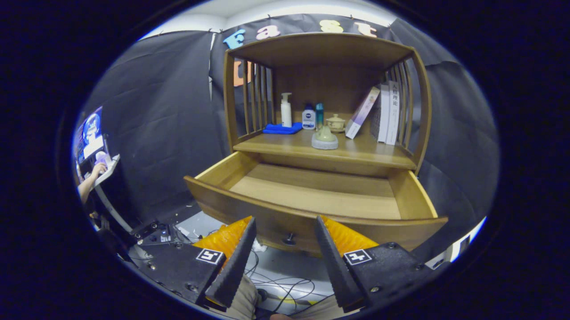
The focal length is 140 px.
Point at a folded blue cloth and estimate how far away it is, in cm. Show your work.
Position in the image: (281, 129)
Endpoints: (262, 130), (302, 127)
Apparent size = sqrt((302 - 262)**2 + (130 - 127)**2) = 40 px
Physical size ~ 17.7 cm
Distance from the camera = focal length * physical size / apparent size = 140 * 17.7 / 40 = 62.0 cm
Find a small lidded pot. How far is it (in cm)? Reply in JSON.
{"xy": [335, 123], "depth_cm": 55.0}
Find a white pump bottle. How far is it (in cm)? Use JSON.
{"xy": [286, 110], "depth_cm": 60.7}
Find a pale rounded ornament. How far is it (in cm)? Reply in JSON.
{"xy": [324, 138], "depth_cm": 37.9}
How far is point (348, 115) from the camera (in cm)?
58.4
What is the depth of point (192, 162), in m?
1.019
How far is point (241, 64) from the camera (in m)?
0.893
